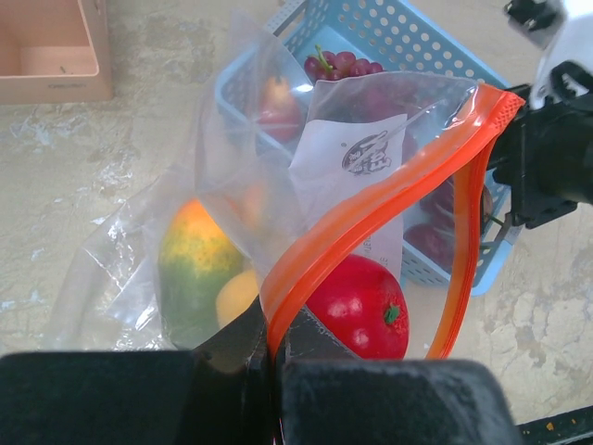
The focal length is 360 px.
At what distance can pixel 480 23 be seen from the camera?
0.48m

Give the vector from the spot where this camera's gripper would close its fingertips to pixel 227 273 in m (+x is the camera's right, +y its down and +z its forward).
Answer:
(-0.045, 0.009, 0.111)

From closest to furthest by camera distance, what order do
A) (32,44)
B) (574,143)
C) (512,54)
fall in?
(574,143) → (32,44) → (512,54)

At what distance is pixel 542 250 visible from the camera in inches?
16.79

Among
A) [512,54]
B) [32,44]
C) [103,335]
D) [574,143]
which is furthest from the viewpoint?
[512,54]

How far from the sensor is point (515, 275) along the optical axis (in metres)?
0.41

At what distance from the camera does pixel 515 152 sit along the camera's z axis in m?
0.24

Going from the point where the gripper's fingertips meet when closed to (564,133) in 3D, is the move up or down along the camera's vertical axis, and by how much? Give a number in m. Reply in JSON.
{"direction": "up", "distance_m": 0.082}

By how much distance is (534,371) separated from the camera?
39.4cm

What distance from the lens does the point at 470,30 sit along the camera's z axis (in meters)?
0.47

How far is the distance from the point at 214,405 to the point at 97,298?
0.33m

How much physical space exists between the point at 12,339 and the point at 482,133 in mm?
383

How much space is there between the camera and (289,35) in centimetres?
35.8

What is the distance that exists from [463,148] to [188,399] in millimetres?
86

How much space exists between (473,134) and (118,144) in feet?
1.15

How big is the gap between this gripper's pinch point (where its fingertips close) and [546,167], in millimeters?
196

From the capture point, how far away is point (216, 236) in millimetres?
265

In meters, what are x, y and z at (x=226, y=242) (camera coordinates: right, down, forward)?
(-0.055, 0.012, 0.267)

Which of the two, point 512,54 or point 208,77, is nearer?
point 208,77

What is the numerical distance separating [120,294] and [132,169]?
0.12 metres

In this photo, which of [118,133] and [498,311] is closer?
[118,133]

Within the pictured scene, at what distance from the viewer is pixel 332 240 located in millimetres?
87

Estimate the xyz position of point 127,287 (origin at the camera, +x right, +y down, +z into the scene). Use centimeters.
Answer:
(-15.8, 5.6, 32.5)

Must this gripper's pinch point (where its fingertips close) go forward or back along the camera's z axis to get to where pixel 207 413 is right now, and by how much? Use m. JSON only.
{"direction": "back", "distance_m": 0.108}

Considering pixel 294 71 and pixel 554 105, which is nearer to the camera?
pixel 554 105

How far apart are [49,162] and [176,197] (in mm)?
123

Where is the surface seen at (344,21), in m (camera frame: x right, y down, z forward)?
(0.049, -0.234, 0.410)
